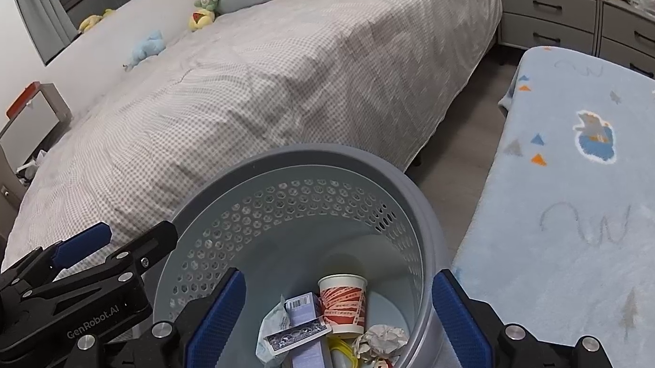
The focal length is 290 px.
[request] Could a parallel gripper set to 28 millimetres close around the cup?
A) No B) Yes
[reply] A) No
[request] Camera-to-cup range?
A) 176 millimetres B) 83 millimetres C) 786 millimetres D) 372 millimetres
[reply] D) 372 millimetres
